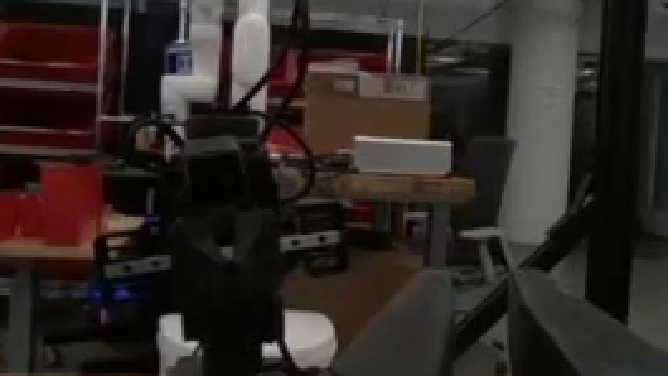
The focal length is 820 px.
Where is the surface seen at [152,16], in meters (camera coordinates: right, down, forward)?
(-1.003, -0.965, 4.688)

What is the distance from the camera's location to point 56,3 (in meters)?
4.644

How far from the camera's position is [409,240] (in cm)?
284.2

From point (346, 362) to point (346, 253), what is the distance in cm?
57.7

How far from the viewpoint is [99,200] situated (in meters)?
2.454

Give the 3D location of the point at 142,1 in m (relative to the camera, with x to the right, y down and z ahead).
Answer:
(-1.059, -1.048, 4.684)

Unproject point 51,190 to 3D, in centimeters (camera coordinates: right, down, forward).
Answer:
(-77.4, 0.5, 235.2)

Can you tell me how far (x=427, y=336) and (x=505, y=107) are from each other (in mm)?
4948

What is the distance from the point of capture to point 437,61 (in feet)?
15.972

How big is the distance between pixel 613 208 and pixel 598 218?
0.018 meters

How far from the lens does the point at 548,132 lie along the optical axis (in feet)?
16.094

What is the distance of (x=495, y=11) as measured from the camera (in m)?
4.914

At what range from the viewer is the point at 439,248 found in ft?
8.205

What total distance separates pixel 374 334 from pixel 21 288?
2841mm

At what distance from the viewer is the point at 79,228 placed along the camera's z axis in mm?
2376

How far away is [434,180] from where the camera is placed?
7.903 feet

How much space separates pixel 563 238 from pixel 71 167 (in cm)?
185.3
